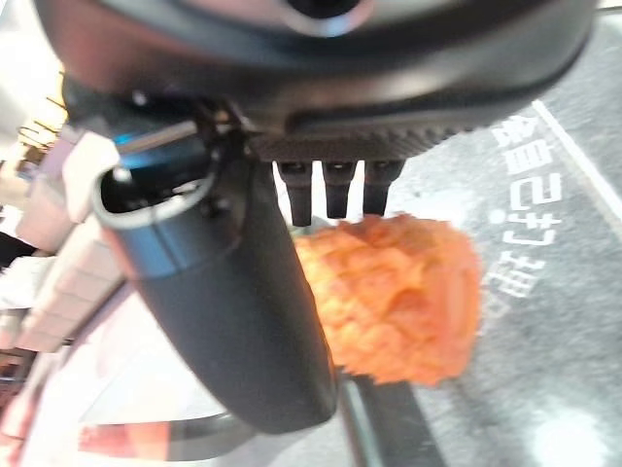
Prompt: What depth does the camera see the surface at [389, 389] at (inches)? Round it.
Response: Approximately 6 inches.

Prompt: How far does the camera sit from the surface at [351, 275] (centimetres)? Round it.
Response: 12 centimetres from the camera.

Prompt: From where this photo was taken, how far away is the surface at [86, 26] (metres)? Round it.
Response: It's 0.04 metres away.

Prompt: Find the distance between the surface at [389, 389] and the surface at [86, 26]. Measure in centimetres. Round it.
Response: Best guess: 18 centimetres.

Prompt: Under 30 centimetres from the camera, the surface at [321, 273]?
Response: yes

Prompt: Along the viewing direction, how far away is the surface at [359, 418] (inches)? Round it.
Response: It's 6 inches away.

